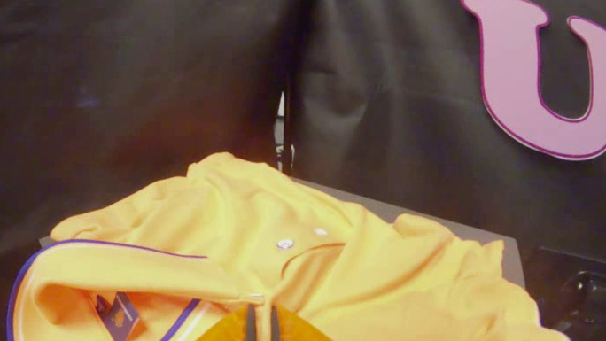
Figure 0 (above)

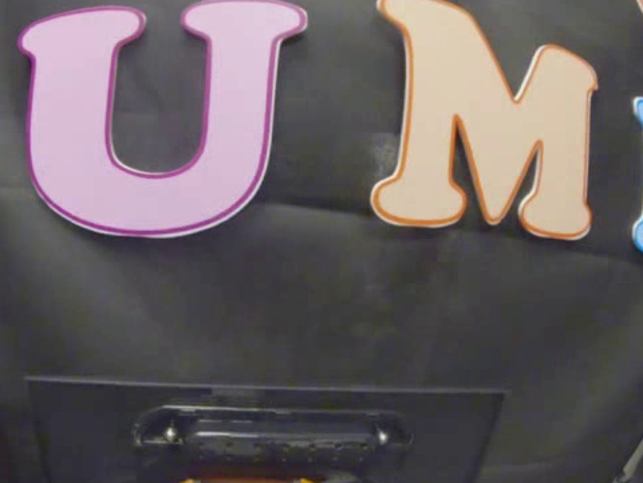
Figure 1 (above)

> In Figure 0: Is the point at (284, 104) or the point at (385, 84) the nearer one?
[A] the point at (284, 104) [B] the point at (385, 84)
[B] the point at (385, 84)
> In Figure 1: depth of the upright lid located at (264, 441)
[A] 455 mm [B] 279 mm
[B] 279 mm
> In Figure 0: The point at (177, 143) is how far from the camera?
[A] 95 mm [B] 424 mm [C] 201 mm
[B] 424 mm
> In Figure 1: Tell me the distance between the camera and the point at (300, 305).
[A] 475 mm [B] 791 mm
[A] 475 mm
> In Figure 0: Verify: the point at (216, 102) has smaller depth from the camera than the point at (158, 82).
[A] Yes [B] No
[B] No
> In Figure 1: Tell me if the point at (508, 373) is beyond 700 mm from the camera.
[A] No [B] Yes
[A] No
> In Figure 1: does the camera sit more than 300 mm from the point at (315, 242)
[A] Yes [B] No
[A] Yes
